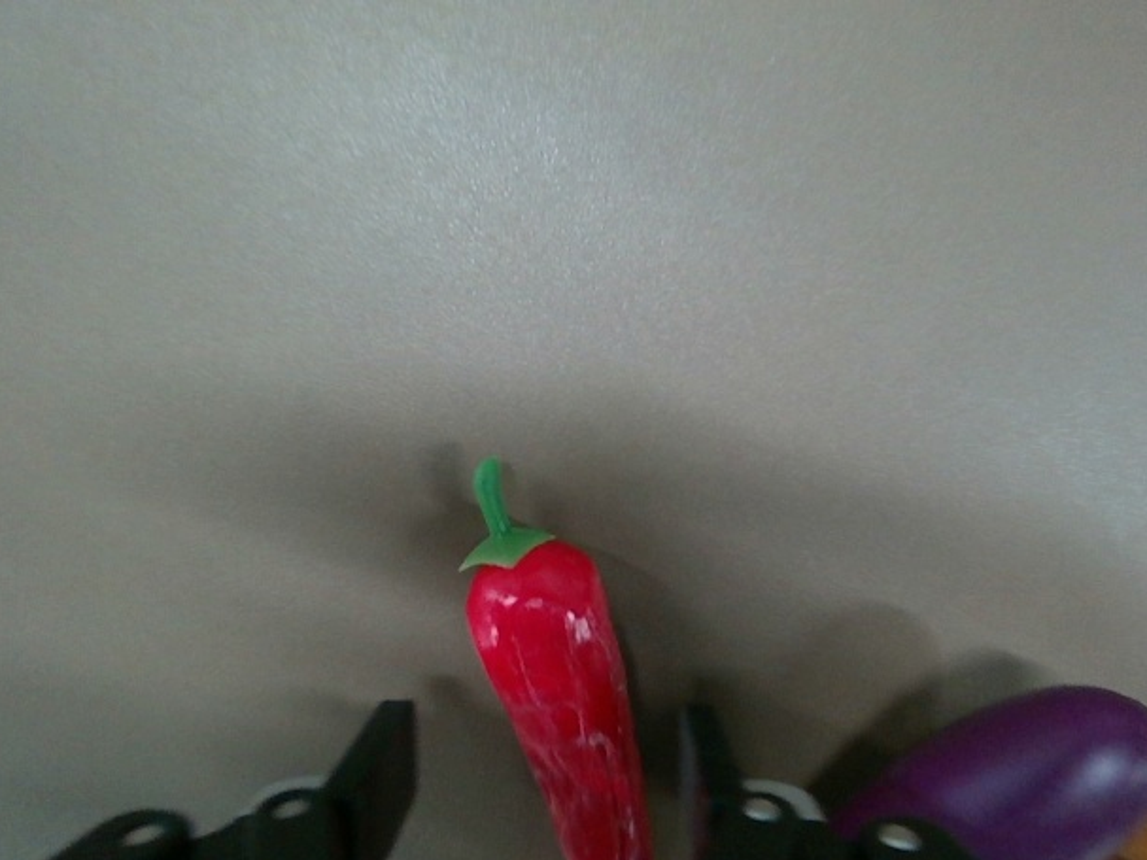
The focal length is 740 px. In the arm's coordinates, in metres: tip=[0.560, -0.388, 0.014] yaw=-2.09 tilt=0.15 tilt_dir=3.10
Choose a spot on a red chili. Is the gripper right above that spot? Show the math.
Red chili: pixel (543, 634)
Spot straight below the gripper: (547, 738)
Error right in the image ≈ 0.000 m
Error up in the image ≈ 0.028 m
Image right, in the arm's axes = (cos(yaw), sin(yaw)) = (cos(-2.09), sin(-2.09)) = (-0.496, -0.868)
Image up, in the arm's axes = (-sin(yaw), cos(yaw)) = (0.868, -0.496)
Move = error right × image right + error up × image up = 0.000 × (-0.496, -0.868) + 0.028 × (0.868, -0.496) = (0.024, -0.014) m
Goal = tip + move = (0.560, -0.388) + (0.024, -0.014) = (0.584, -0.402) m
Length of the move = √(0.024² + (-0.014)²) = 0.028 m
Lined up (within 0.02 m)? 0.028 ≥ 0.02, so no
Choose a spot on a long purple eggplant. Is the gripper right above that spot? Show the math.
Long purple eggplant: pixel (1044, 779)
Spot straight below the gripper: (547, 738)
Error right in the image ≈ 0.098 m
Error up in the image ≈ 0.002 m
Image right, in the arm's axes = (cos(yaw), sin(yaw)) = (cos(-2.09), sin(-2.09)) = (-0.496, -0.868)
Image up, in the arm's axes = (-sin(yaw), cos(yaw)) = (0.868, -0.496)
Move = error right × image right + error up × image up = 0.098 × (-0.496, -0.868) + 0.002 × (0.868, -0.496) = (-0.047, -0.086) m
Goal = tip + move = (0.560, -0.388) + (-0.047, -0.086) = (0.513, -0.474) m
Length of the move = √((-0.047)² + (-0.086)²) = 0.098 m
Lined up (within 0.02 m)? 0.098 ≥ 0.02, so no
